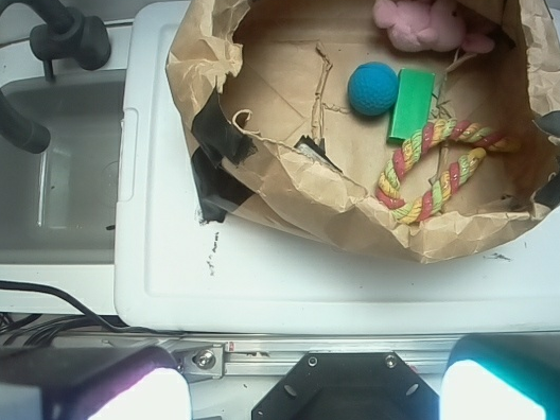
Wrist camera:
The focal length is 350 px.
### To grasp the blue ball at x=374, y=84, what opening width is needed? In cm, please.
My estimate is 4.0 cm.

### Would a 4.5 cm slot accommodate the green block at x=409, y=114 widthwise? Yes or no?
Yes

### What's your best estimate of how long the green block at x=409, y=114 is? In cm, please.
Maybe 5.9 cm.

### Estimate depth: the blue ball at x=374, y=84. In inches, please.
About 10.9 in.

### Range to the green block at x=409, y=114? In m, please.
Roughly 0.288 m.

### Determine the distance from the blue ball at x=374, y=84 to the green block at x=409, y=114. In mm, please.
~39 mm

